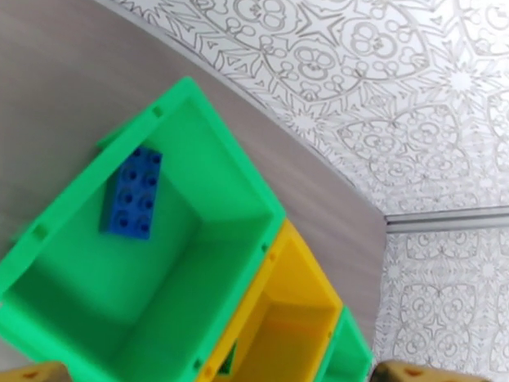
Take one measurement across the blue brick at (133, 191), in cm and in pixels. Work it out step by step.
Actual size ≈ 3.3 cm
Edge pixels: (107, 187), (154, 195)
Size in pixels = sqrt((154 - 107)^2 + (195 - 187)^2) = 48 px
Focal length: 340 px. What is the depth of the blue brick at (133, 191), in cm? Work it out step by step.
Depth = focal length * actual size / size in pixels = 340 * 3.3 / 48 = 23.4 cm
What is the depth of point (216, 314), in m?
0.195
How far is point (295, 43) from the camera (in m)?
0.281
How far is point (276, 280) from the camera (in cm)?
30.7
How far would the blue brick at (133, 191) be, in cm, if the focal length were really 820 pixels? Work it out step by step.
Depth = focal length * actual size / size in pixels = 820 * 3.3 / 48 = 56.4 cm
